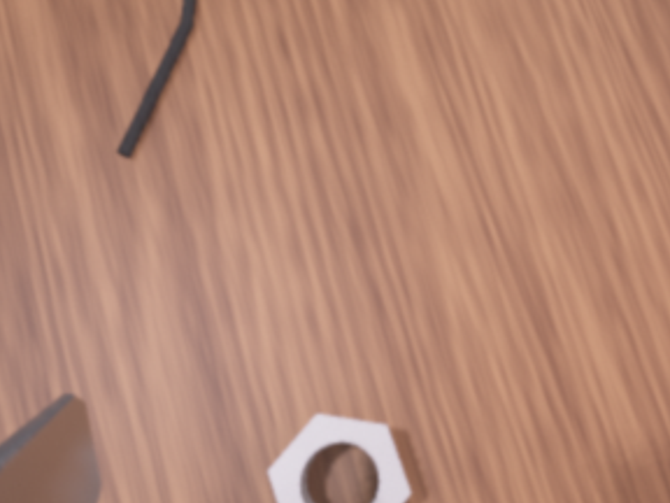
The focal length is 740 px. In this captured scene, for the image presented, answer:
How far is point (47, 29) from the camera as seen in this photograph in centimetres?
24.9

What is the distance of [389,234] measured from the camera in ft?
0.740

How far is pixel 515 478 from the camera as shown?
20.5 centimetres

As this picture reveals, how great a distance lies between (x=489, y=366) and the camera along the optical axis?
0.214m

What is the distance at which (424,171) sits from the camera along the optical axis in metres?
0.230

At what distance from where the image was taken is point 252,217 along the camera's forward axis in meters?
0.230

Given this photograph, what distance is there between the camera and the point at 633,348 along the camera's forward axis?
21.2 centimetres
